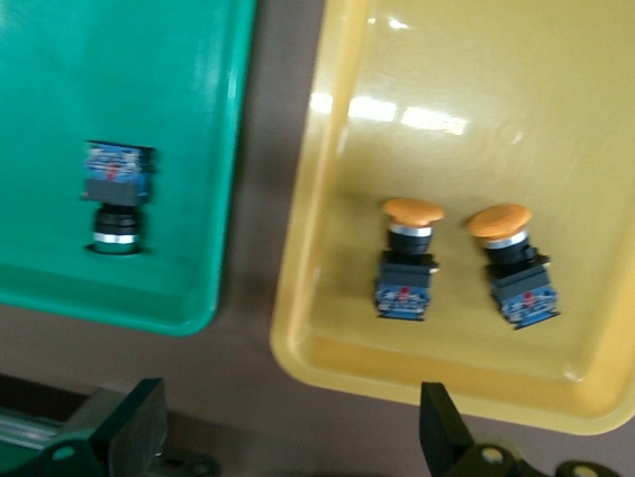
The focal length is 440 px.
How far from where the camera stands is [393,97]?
0.285 meters

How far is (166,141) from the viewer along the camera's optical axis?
0.992 feet

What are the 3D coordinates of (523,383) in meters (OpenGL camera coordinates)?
(0.156, -0.109, -0.325)

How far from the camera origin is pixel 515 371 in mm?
329

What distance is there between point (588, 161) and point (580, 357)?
14.7 centimetres

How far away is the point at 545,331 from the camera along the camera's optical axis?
31.9 cm

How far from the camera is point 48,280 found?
32.6 cm

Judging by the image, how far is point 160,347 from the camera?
341mm

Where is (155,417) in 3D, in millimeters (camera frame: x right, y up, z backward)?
(-53, -58, -142)

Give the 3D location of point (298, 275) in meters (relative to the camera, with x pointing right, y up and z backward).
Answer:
(-0.013, -0.025, -0.297)

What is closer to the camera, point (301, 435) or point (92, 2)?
point (92, 2)

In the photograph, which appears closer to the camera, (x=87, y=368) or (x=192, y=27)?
(x=192, y=27)

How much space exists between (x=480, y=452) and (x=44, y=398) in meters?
0.372

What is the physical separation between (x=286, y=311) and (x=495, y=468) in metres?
0.214

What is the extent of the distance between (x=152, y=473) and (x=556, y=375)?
0.299 meters

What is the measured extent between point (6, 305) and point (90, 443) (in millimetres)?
289

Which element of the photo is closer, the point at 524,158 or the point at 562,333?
the point at 524,158

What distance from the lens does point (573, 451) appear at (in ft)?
1.119

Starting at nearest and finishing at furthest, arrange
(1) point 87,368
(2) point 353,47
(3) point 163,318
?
1. (2) point 353,47
2. (3) point 163,318
3. (1) point 87,368

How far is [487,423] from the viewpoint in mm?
340

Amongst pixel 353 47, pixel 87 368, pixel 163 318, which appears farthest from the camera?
pixel 87 368

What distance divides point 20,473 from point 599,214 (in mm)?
336

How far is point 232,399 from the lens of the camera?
1.142ft
